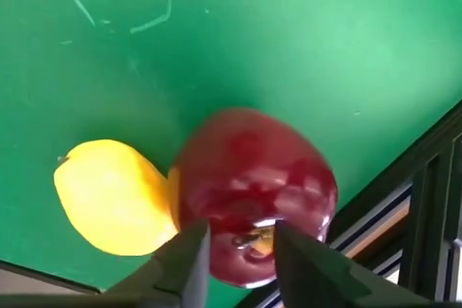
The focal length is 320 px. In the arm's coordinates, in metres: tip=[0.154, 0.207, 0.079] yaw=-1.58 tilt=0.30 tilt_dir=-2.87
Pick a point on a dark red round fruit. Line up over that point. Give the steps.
Dark red round fruit: pixel (254, 194)
Going straight down, the gripper lands at: (244, 226)
Error right in the image ≈ 0.004 m
Error up in the image ≈ 0.008 m
Image right, in the arm's axes = (cos(yaw), sin(yaw)) = (cos(-1.58), sin(-1.58)) = (-0.009, -1.000)
Image up, in the arm's axes = (-sin(yaw), cos(yaw)) = (1.000, -0.009)
Move = error right × image right + error up × image up = 0.004 × (-0.009, -1.000) + 0.008 × (1.000, -0.009) = (0.008, -0.004) m
Goal = tip + move = (0.154, 0.207) + (0.008, -0.004) = (0.162, 0.203) m
Distance to move = √(0.008² + (-0.004)²) = 0.009 m
Already lined up (within 0.02 m)? 0.009 < 0.02, so yes
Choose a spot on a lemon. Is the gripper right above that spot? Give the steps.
Lemon: pixel (112, 198)
Going straight down, the gripper lands at: (244, 226)
Error right in the image ≈ -0.055 m
Error up in the image ≈ -0.017 m (measured parallel to the ground, though from here the point appears above the landing spot)
Image right, in the arm's axes = (cos(yaw), sin(yaw)) = (cos(-1.58), sin(-1.58)) = (-0.009, -1.000)
Image up, in the arm's axes = (-sin(yaw), cos(yaw)) = (1.000, -0.009)
Move = error right × image right + error up × image up = -0.055 × (-0.009, -1.000) + (-0.017) × (1.000, -0.009) = (-0.017, 0.055) m
Goal = tip + move = (0.154, 0.207) + (-0.017, 0.055) = (0.137, 0.262) m
Distance to move = √((-0.017)² + 0.055²) = 0.058 m
Lined up (within 0.02 m)? 0.058 ≥ 0.02, so no
